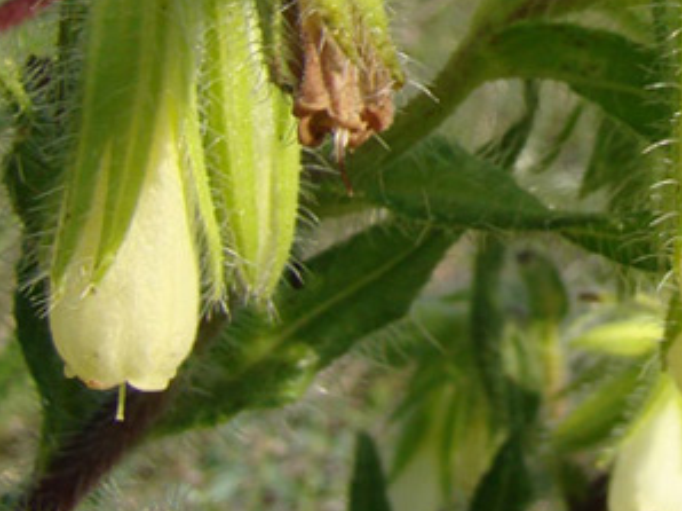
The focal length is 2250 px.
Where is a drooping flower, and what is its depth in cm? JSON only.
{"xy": [133, 285], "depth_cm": 10.4}
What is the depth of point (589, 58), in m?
0.120
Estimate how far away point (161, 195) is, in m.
0.106
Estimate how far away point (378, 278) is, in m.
0.129
